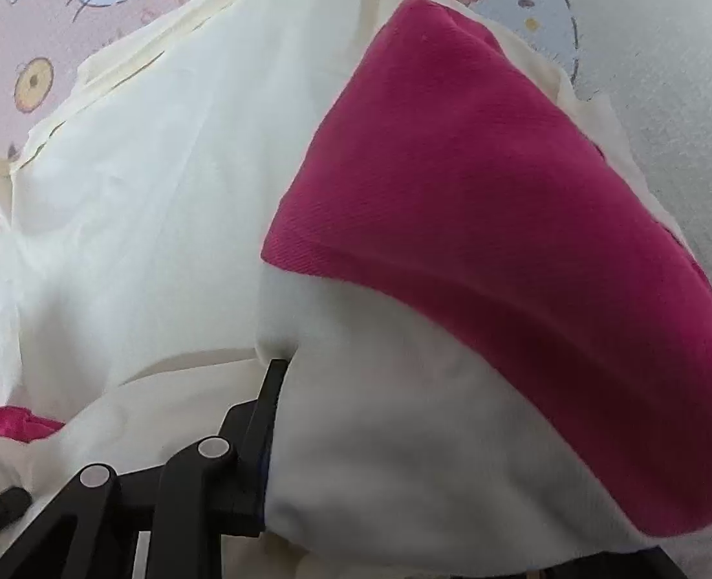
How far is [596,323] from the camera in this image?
6.8cm

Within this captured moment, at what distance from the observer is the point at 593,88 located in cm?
18.6

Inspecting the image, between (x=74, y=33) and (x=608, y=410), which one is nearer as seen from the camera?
(x=608, y=410)

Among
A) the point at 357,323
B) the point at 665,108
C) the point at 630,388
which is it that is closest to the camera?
the point at 630,388

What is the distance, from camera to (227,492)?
0.065 meters

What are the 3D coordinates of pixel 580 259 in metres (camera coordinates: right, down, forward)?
(0.044, -0.005, 0.070)

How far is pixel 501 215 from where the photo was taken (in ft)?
0.252

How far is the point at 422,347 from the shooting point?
8.5 centimetres

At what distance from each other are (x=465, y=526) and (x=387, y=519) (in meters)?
0.015

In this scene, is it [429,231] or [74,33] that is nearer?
[429,231]

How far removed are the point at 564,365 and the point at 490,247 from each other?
0.029m

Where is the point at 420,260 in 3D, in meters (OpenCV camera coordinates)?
(0.014, -0.006, 0.085)

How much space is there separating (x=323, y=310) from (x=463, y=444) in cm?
4.7

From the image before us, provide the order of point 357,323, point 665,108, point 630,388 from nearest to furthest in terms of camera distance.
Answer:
point 630,388 < point 357,323 < point 665,108

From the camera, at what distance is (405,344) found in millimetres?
87

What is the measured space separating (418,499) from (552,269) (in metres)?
0.051

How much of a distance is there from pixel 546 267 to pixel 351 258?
44 millimetres

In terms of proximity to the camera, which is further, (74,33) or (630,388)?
(74,33)

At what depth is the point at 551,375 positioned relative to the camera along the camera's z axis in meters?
0.074

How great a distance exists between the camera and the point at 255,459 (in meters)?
0.073

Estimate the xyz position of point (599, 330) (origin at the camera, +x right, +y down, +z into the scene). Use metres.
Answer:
(0.048, 0.009, 0.068)

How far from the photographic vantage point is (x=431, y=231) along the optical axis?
8.3 centimetres

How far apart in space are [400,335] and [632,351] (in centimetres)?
5.1
